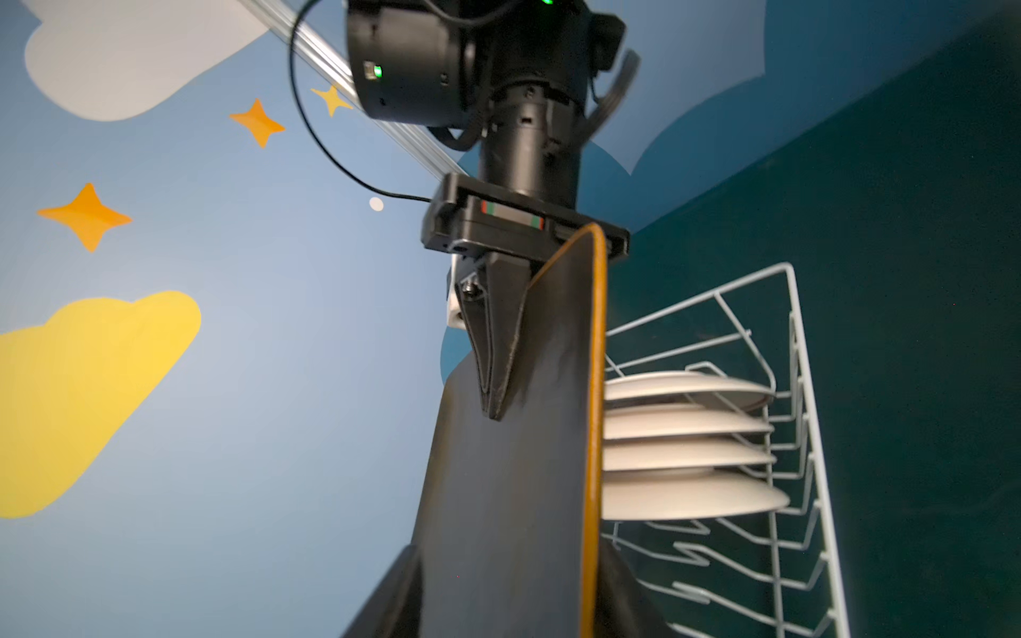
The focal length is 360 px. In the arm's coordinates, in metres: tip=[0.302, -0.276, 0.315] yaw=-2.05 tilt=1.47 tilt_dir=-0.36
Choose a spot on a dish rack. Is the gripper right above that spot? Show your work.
Dish rack: at (739, 574)
Spot straight below the gripper: (537, 578)
Offset right in the image ≈ -0.030 m, after correcting for the viewing angle (in raw pixels, the point is right of the landing spot)
Offset up in the image ≈ 0.094 m
Image right, in the arm's axes = (cos(yaw), sin(yaw)) = (cos(-2.05), sin(-2.05)) = (-0.461, -0.887)
Image up, in the arm's axes = (-sin(yaw), cos(yaw)) = (0.887, -0.461)
Move = offset right * image right + offset up * image up = -0.030 * (-0.461, -0.887) + 0.094 * (0.887, -0.461) = (0.097, -0.017) m
Goal = tip + move = (0.302, -0.276) + (0.097, -0.017) = (0.399, -0.293) m
Distance to move = sqrt(0.097^2 + (-0.017)^2) = 0.098 m
Lined up (within 0.02 m)? 0.098 >= 0.02, so no
